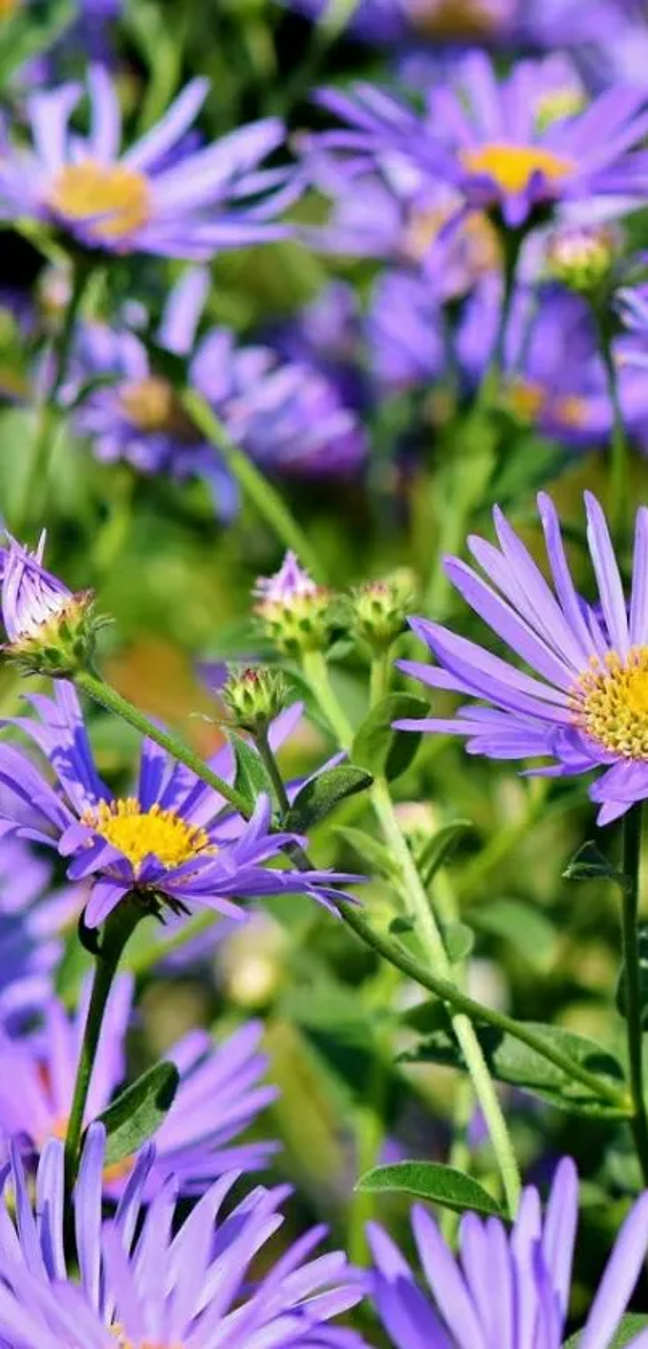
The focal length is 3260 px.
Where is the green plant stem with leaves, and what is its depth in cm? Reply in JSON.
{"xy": [425, 931], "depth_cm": 37.1}
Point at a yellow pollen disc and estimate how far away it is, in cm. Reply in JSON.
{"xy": [147, 833], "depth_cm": 36.7}
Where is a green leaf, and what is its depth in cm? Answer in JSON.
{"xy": [533, 1065], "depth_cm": 38.8}
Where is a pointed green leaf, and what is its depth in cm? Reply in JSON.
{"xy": [430, 1185], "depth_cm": 35.1}
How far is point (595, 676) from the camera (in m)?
0.383
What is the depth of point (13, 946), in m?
0.495
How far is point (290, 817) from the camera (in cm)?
35.3
